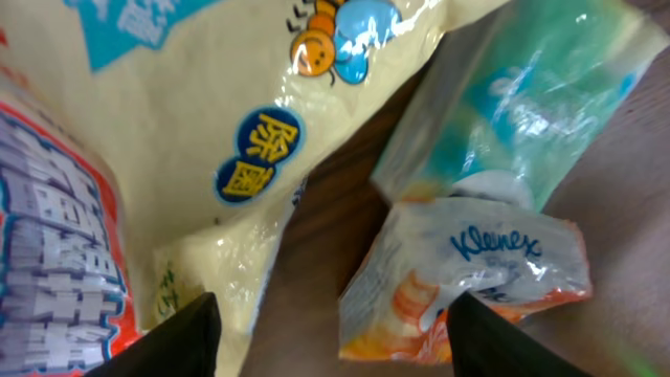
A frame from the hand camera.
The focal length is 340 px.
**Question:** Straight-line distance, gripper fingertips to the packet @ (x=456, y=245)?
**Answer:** roughly 3.8cm

